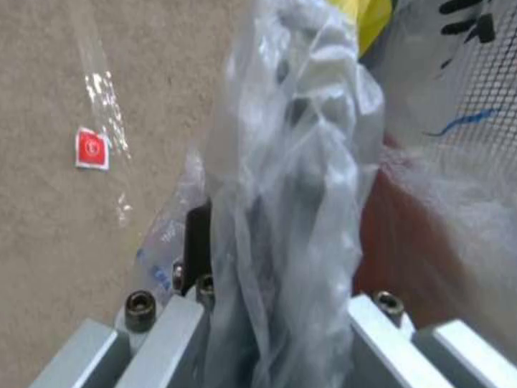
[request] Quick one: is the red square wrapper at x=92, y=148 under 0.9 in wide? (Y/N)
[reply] N.
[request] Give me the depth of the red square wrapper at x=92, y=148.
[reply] It's roughly 0.524 m from the lens.
